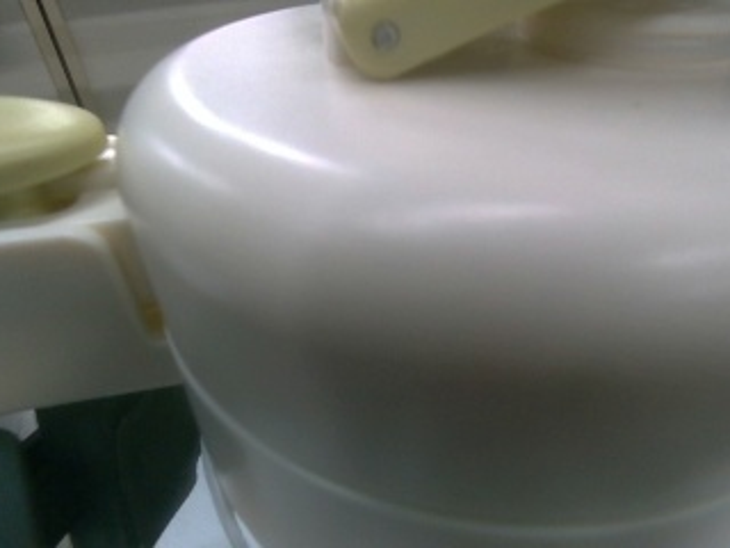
distance camera to the point at (37, 71): 1101 millimeters
Euclidean the point at (37, 71)–the point at (135, 23): 230 millimeters
the point at (108, 49) distance from viewpoint: 1163 millimeters
